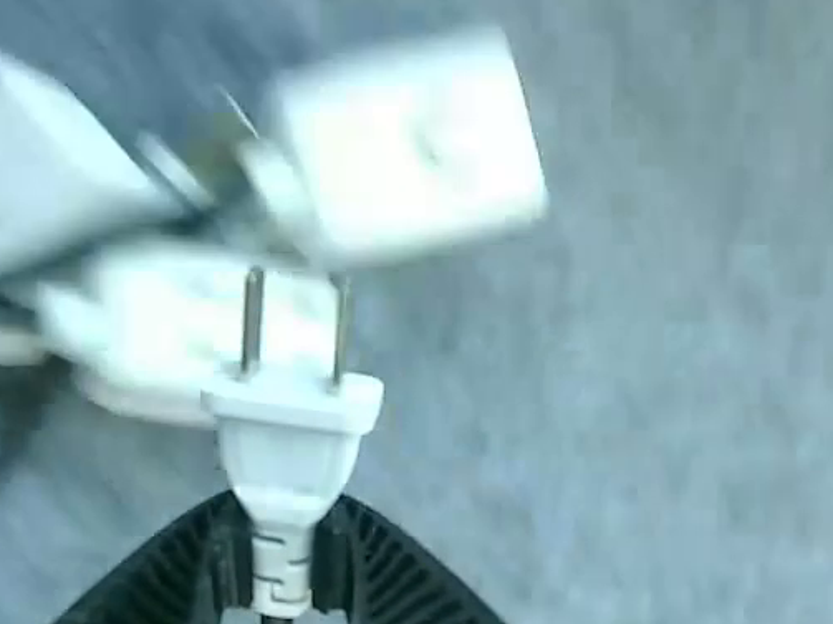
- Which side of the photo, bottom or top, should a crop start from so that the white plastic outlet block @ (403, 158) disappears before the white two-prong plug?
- top
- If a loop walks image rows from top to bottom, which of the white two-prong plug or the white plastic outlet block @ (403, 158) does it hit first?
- the white plastic outlet block
